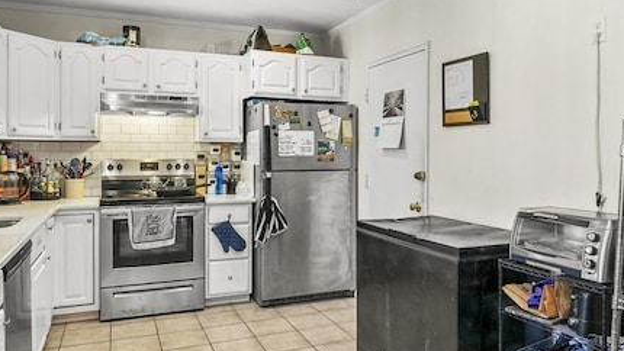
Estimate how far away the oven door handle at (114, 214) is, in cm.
396.7
